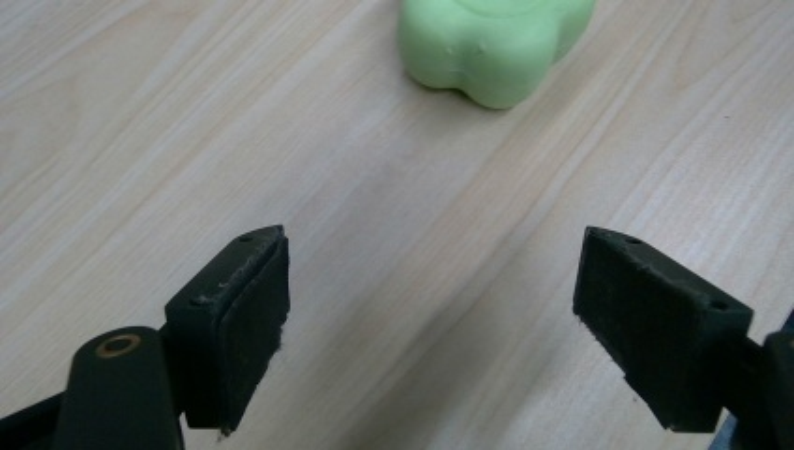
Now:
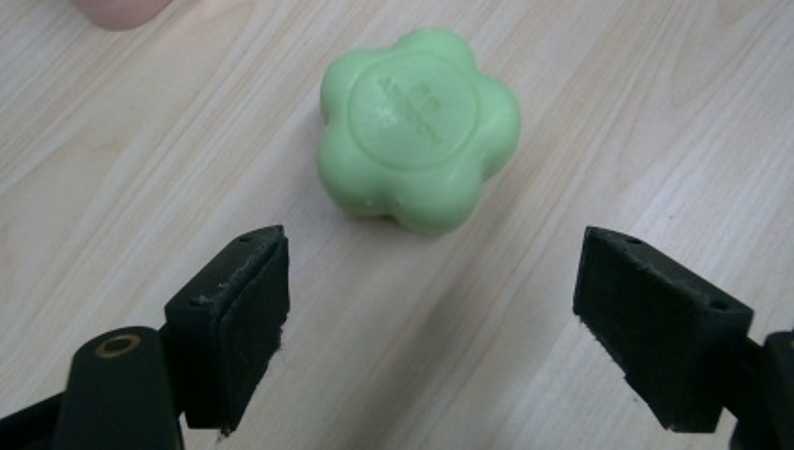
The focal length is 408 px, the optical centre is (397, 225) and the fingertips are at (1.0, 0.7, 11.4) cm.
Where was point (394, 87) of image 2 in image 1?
out of view
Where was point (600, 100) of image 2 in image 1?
[660, 10]
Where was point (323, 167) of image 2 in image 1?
[411, 15]
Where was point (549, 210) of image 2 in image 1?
[609, 101]
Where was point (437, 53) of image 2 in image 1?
out of view
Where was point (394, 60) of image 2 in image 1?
out of view
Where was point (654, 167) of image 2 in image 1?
[710, 73]
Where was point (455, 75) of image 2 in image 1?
out of view
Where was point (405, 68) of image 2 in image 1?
out of view
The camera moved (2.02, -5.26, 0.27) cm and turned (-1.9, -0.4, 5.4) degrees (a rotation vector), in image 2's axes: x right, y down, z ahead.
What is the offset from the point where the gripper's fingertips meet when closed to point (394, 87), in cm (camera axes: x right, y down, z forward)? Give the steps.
In image 1: out of view, so can't triangulate
Depth ≈ 11.9 cm
Right of the camera = (x - centre x) · depth / focal length = (394 - 397) · 11.9 / 408 = -0.1 cm
Down from the camera = (y - centre y) · depth / focal length = (87 - 225) · 11.9 / 408 = -4.0 cm
Offset = (right, down, depth) - fingertips = (-0.1, -4.0, 11.9) - (1.0, 0.7, 11.4) = (-1.1, -4.7, 0.5) cm
Between the fingers? no
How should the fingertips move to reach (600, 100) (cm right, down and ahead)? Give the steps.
In image 1: (660, 10)
Lens distortion: small
Without the rotation = (660, 10) rotated by (1.9, 0.4, -5.4) degrees = (647, -33)
Parallax in y = -33 - 100 = -133 px
Pixels from centre = -33 - 225 = -258 px
Depth = (focal length · move down - pixels from centre · move ahead) / parallax = (408 · (-5.26) - (-258) · 0.27) / (-133) = (-2146.08 - (-69.66)) / (-133) = -2076.42 / (-133) = 15.6 cm
Right of the camera = (x - centre x) · depth / focal length = (600 - 397) · 15.6 / 408 = 7.8 cm
Down from the camera = (y - centre y) · depth / focal length = (100 - 225) · 15.6 / 408 = -4.8 cm
Offset = (right, down, depth) - fingertips = (7.8, -4.8, 15.6) - (1.0, 0.7, 11.4) = (6.8, -5.5, 4.2) cm
Between the fingers? no
